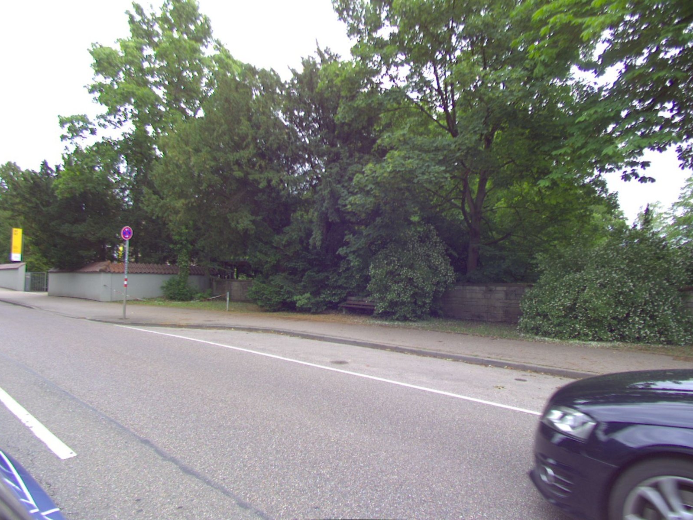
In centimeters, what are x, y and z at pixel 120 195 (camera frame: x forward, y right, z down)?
(2889, -1488, -414)

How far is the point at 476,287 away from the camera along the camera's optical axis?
15.0 metres

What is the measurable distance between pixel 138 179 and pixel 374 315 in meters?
19.6

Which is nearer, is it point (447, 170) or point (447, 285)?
point (447, 170)

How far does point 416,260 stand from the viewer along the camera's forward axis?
14.2m

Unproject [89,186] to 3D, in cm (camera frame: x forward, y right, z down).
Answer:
(2148, -1254, -349)

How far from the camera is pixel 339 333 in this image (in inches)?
463

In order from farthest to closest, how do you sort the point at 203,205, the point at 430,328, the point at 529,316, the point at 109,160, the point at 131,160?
the point at 131,160, the point at 109,160, the point at 203,205, the point at 430,328, the point at 529,316

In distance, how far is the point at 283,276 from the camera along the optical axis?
1735 cm

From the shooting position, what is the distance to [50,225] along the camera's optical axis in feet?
75.2

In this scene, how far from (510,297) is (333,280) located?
6.54 m

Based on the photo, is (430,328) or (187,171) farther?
(187,171)

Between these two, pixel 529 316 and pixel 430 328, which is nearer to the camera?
pixel 529 316

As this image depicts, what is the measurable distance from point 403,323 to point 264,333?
440 cm

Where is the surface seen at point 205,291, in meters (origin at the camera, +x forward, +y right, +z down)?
(25.31, -8.12, 1.78)

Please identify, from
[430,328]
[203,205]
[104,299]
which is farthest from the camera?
[104,299]

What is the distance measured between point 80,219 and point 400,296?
1831 cm

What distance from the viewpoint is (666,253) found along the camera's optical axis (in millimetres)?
11594

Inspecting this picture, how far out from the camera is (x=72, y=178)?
22.0 meters

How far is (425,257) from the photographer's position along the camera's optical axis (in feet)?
47.8

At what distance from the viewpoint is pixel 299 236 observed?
16.8 m

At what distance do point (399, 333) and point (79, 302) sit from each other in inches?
740

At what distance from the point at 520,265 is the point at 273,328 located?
28.6 ft
